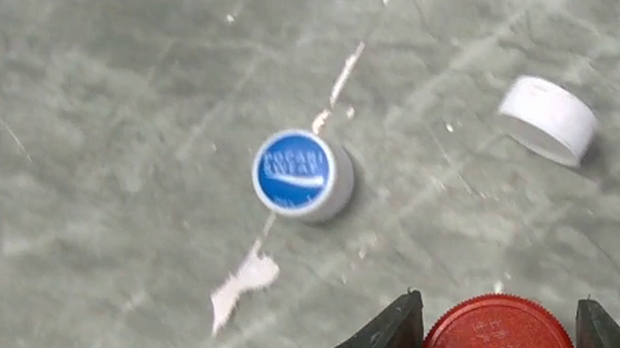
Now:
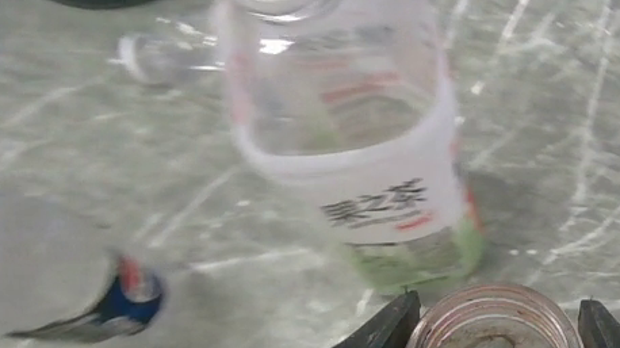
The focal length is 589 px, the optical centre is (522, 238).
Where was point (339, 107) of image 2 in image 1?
out of view
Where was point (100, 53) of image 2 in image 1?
out of view
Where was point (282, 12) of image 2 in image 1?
out of view
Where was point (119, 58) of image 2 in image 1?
out of view
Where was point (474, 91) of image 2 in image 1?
out of view
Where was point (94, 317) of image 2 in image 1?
out of view
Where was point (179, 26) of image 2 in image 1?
out of view
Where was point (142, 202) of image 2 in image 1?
out of view
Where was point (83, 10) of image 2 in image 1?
out of view
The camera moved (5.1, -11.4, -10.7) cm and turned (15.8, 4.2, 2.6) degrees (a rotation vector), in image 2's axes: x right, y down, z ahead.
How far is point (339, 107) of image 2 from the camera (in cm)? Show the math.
Same point in image 1: out of view, so can't triangulate
Depth ≈ 18.0 cm
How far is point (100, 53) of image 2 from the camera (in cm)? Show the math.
Same point in image 1: out of view, so can't triangulate
Depth ≈ 40.5 cm
